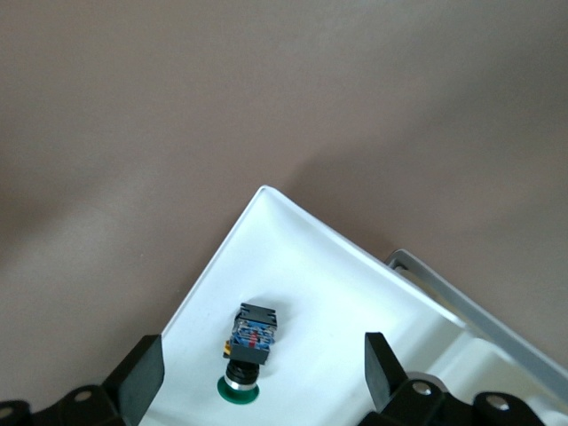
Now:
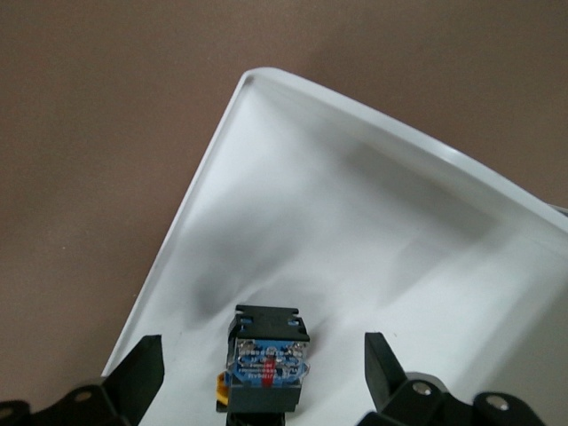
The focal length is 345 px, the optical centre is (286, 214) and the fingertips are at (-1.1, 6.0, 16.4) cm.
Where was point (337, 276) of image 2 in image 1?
[300, 294]
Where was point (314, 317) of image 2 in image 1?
[283, 315]
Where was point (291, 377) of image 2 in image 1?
[264, 344]
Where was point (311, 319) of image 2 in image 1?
[281, 316]
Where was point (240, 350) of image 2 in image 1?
[240, 325]
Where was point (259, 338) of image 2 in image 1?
[251, 320]
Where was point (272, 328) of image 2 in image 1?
[259, 317]
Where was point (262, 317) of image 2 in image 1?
[254, 311]
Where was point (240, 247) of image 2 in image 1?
[248, 274]
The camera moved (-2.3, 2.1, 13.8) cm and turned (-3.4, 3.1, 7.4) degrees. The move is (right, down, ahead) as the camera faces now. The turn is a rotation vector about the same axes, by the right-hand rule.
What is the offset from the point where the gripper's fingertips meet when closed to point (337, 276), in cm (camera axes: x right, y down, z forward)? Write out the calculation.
Same point in image 1: (300, 294)
Lens distortion: small
Without the rotation = (300, 294) rotated by (3.4, -3.1, -7.4) degrees = (290, 271)
Disparity in x = 290 − 337 = -47 px
Pixels from centre = 290 − 286 = 4 px
Depth = (focal length × move right − pixels from centre × move ahead) / disparity = (345 × (-2.3) − 4 × 13.8) / (-47) = (-793.5 − 55.2) / (-47) = -848.7 / (-47) = 18.1 cm
Right of the camera = (x − centre x) × depth / focal length = (337 − 286) × 18.1 / 345 = 2.7 cm
Down from the camera = (y − centre y) × depth / focal length = (276 − 214) × 18.1 / 345 = 3.3 cm
Offset = (right, down, depth) − fingertips = (2.7, 3.3, 18.1) − (-1.1, 6.0, 16.4) = (3.8, -2.7, 1.7) cm
Between the fingers? no
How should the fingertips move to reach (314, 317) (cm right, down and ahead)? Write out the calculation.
Same point in image 1: (283, 315)
Lens distortion: small
Without the rotation = (283, 315) rotated by (3.4, -3.1, -7.4) degrees = (276, 294)
Disparity in x = 276 − 314 = -38 px
Pixels from centre = 276 − 286 = -10 px
Depth = (focal length × move right − pixels from centre × move ahead) / disparity = (345 × (-2.3) − (-10) × 13.8) / (-38) = (-793.5 − (-138)) / (-38) = -655.5 / (-38) = 17.2 cm
Right of the camera = (x − centre x) × depth / focal length = (314 − 286) × 17.2 / 345 = 1.4 cm
Down from the camera = (y − centre y) × depth / focal length = (317 − 214) × 17.2 / 345 = 5.1 cm
Offset = (right, down, depth) − fingertips = (1.4, 5.1, 17.2) − (-1.1, 6.0, 16.4) = (2.5, -0.9, 0.8) cm
Between the fingers? maybe
